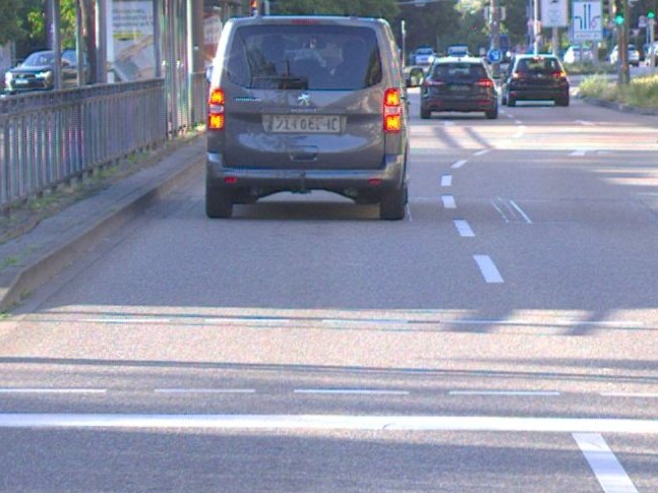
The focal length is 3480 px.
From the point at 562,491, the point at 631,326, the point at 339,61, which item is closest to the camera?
the point at 562,491

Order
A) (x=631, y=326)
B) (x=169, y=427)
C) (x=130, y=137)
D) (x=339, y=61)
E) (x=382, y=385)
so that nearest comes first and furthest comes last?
(x=169, y=427), (x=382, y=385), (x=631, y=326), (x=339, y=61), (x=130, y=137)

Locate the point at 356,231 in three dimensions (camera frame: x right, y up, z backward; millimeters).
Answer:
(238, 132, -29876)

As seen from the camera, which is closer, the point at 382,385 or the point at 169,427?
the point at 169,427

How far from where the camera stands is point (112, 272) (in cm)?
2428

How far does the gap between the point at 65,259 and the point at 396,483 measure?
35.5 feet

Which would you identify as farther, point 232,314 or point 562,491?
point 232,314

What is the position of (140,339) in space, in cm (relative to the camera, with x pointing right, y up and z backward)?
(-101, -50, -1882)

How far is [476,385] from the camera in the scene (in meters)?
16.4

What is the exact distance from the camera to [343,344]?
1857cm

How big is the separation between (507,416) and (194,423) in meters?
1.43

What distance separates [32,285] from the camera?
21.5 meters

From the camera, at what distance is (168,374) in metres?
16.8

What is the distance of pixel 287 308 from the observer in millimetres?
21030

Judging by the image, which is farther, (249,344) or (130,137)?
(130,137)

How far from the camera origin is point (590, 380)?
1662cm

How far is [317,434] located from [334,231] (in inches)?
620

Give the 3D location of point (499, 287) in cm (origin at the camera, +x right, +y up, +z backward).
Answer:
(112, -27, -2286)

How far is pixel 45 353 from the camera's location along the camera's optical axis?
59.2ft

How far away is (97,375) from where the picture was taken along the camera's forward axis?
16791mm

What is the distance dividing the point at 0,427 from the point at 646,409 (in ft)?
9.47

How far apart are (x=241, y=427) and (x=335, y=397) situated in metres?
1.29

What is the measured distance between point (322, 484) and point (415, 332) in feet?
22.1
